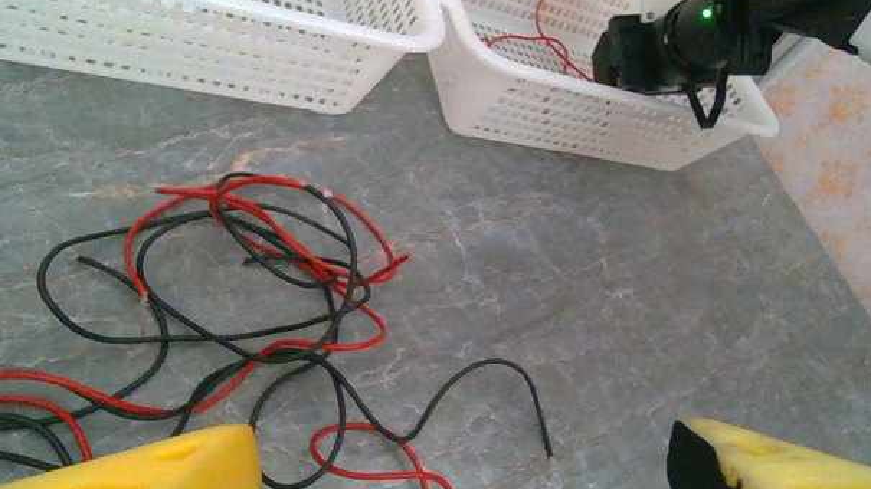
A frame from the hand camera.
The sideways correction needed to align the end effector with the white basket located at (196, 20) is 5.9 inches left.
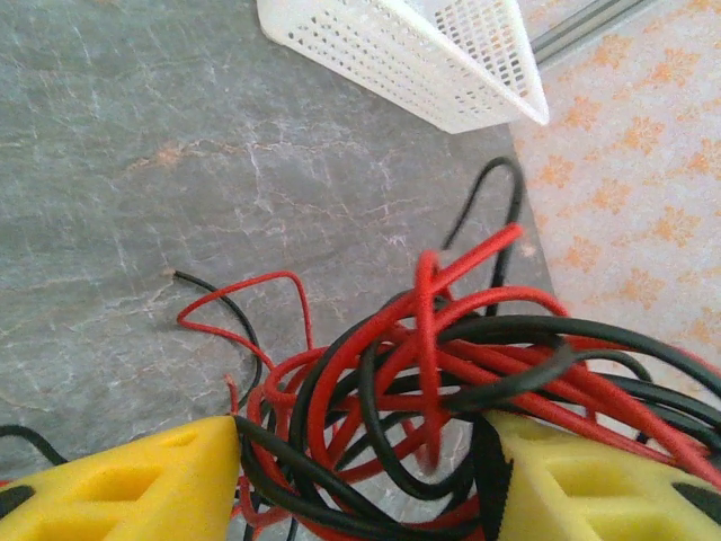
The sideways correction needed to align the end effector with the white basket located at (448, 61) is 2.7 inches right.
